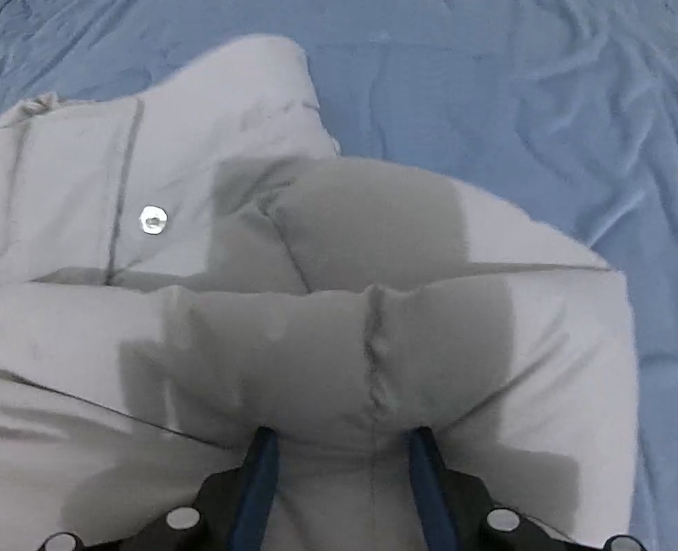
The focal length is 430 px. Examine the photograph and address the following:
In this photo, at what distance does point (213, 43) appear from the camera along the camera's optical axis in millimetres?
321

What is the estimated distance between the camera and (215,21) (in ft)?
1.143

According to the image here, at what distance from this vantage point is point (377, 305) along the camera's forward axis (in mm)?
114

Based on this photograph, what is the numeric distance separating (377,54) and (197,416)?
26.2 cm

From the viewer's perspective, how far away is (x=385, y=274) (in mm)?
131

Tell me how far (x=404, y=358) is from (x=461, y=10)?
0.330m

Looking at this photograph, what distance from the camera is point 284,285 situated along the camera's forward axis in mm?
143

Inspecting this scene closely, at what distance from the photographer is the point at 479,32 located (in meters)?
0.279

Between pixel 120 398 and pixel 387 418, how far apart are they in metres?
0.079

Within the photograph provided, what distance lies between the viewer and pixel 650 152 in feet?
0.659

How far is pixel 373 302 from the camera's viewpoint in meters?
0.114

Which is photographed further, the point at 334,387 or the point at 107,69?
the point at 107,69

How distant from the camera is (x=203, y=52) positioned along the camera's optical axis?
31.5cm

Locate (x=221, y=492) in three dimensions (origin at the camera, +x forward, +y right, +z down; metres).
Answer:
(0.079, -0.025, 0.045)

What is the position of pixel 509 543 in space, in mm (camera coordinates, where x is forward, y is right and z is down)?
(60, 31, 47)

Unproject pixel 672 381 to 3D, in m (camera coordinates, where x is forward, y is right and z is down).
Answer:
(0.138, 0.145, 0.041)

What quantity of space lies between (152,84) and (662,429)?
1.307 feet

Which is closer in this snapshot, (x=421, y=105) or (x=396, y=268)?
(x=396, y=268)

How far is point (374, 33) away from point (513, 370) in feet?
0.931

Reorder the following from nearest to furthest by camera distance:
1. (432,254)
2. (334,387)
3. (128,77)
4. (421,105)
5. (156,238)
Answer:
1. (334,387)
2. (432,254)
3. (156,238)
4. (421,105)
5. (128,77)

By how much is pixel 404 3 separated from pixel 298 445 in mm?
362

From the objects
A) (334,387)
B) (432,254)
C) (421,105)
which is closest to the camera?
(334,387)

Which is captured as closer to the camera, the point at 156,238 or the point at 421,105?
the point at 156,238
